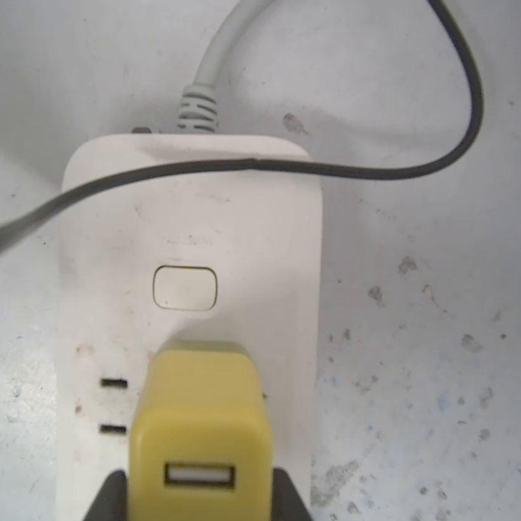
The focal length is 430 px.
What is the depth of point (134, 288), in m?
0.116
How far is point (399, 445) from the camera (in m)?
0.141
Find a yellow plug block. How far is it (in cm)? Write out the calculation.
Pixel: (198, 435)
Edge pixels: (128, 488), (270, 491)
Size in pixels = √((270 - 128)² + (491 - 488)²) = 142 px
Real size ≈ 2.5 cm
Distance from the camera = focal length · real size / size in pixels = 430 · 2.5 / 142 = 7.6 cm
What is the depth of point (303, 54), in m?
0.139
